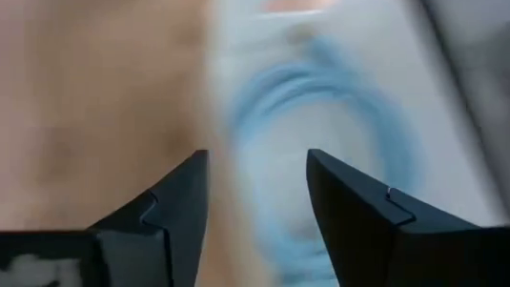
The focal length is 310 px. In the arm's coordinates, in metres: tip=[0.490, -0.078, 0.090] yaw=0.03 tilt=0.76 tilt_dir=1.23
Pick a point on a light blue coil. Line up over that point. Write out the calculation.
Light blue coil: pixel (318, 78)
Where the gripper would land: (201, 191)
Offset right in the picture: about 0.094 m
Offset up in the picture: about 0.092 m
Picture right, in the arm's axes = (cos(yaw), sin(yaw)) = (cos(0.03), sin(0.03)) = (1.000, 0.030)
Picture up, in the arm's axes = (-sin(yaw), cos(yaw)) = (-0.030, 1.000)
Move = offset right * picture right + offset up * picture up = 0.094 * (1.000, 0.030) + 0.092 * (-0.030, 1.000) = (0.091, 0.095) m
Target = tip + move = (0.490, -0.078) + (0.091, 0.095) = (0.581, 0.017) m
Length of the move = sqrt(0.091^2 + 0.095^2) = 0.132 m
Lined up to begin with (within 0.02 m)? 0.132 >= 0.02, so no
